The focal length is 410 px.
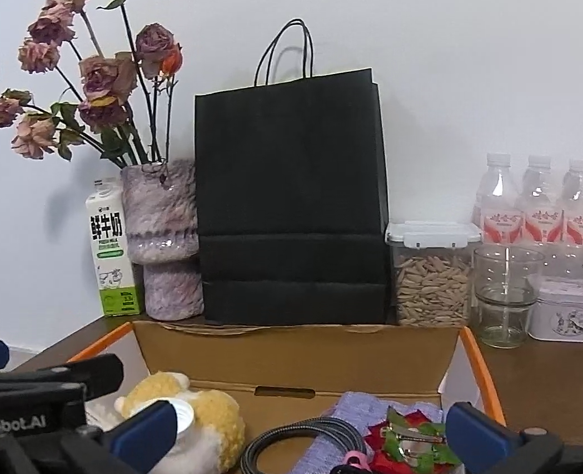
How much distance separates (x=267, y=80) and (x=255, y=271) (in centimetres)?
29.4

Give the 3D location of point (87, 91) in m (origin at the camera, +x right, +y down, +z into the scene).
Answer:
(-0.265, -0.199, 0.473)

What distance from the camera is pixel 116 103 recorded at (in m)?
0.49

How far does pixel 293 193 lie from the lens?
1.723 ft

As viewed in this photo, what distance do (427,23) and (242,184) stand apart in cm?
36.4

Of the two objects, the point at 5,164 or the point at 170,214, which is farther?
the point at 5,164

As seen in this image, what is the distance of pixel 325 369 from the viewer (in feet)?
1.19

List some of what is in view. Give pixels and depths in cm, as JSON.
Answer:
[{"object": "cardboard box", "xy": [296, 350], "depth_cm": 36.7}, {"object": "black paper bag", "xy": [290, 206], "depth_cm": 52.9}]

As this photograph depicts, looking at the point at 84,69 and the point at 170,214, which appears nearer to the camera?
the point at 84,69

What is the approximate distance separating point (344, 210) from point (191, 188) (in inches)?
9.31

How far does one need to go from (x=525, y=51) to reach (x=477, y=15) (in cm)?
8.7

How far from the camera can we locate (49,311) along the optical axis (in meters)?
0.87

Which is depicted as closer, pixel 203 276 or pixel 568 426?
pixel 568 426

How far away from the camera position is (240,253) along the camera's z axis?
0.56 metres

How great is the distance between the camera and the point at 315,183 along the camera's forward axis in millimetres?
513

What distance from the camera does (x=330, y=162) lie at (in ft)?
1.65

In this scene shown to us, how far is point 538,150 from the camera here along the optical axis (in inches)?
20.36

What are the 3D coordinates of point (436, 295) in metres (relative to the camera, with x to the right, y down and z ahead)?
(0.181, 0.070, 0.492)
